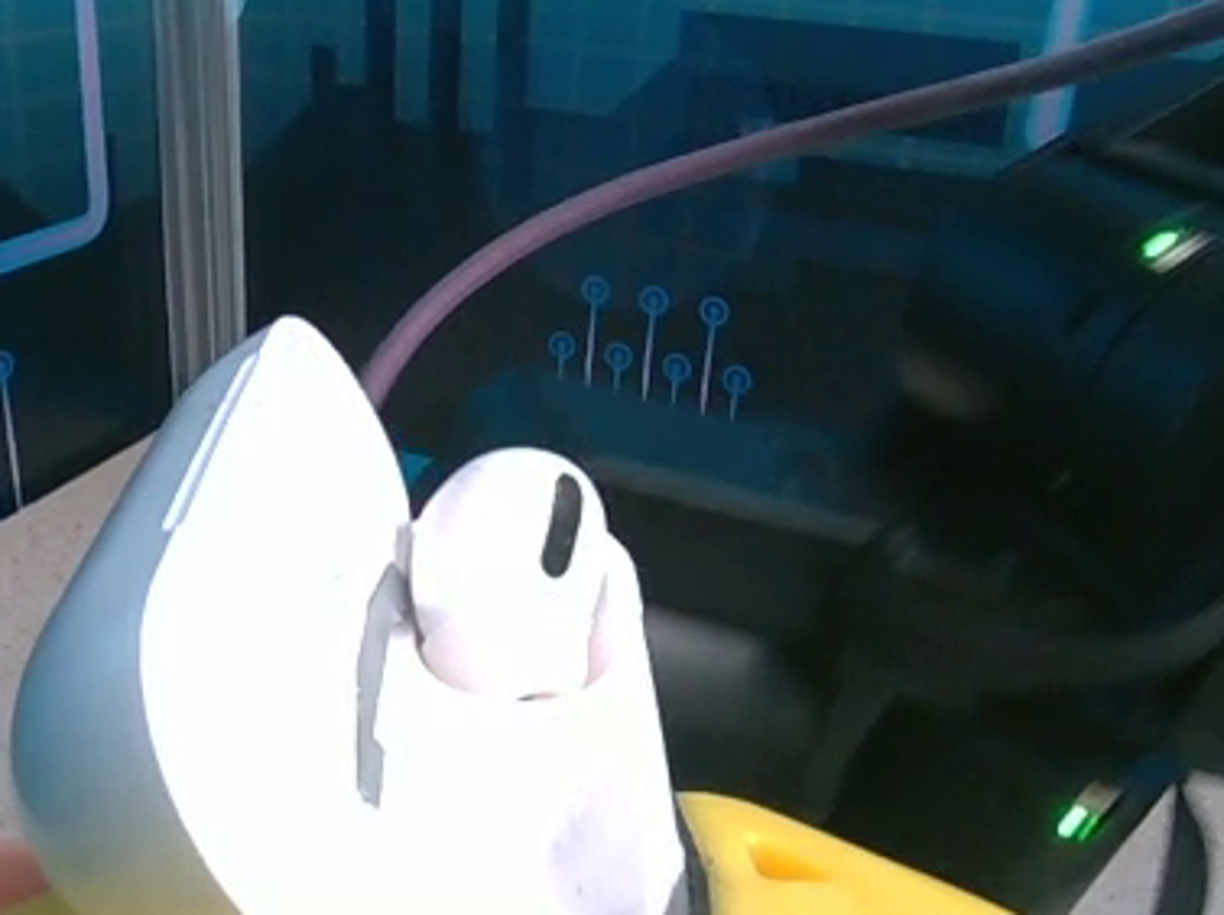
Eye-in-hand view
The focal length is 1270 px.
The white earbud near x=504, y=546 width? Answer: approx. 0.014 meters
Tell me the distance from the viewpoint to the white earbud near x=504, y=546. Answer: approx. 0.090 meters
